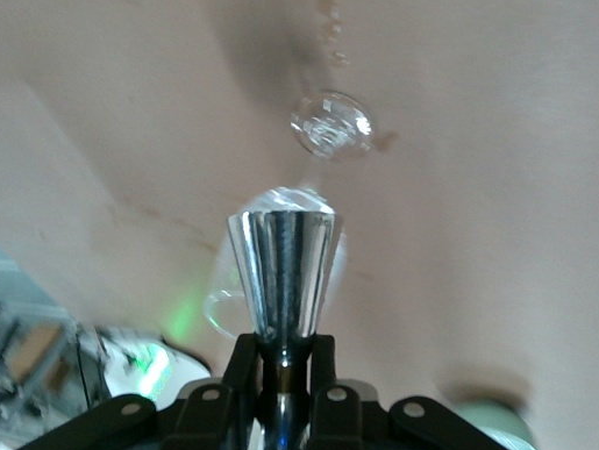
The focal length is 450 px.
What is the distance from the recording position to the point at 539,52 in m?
0.291

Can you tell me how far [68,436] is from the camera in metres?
0.103

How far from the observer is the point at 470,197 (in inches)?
15.63

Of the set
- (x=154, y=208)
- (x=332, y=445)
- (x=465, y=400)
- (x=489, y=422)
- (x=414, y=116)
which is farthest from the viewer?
(x=465, y=400)

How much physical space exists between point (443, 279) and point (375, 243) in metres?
0.089

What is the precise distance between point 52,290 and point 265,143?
0.593 metres

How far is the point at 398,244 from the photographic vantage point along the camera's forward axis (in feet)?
1.547

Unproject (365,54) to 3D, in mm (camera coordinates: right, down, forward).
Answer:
(49, -126, 326)

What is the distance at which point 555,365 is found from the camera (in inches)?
21.89

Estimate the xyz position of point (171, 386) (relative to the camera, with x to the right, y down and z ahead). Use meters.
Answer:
(-0.235, 0.298, 0.847)

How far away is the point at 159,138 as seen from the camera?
1.486ft

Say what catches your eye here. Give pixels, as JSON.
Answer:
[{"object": "glass", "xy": [332, 121]}]

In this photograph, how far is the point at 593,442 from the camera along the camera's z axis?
675 mm

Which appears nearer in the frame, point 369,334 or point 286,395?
point 286,395

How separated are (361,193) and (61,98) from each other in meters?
0.312

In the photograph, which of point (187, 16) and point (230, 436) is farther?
point (187, 16)

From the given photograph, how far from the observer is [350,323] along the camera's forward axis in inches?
24.32

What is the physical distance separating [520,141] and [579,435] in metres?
0.563
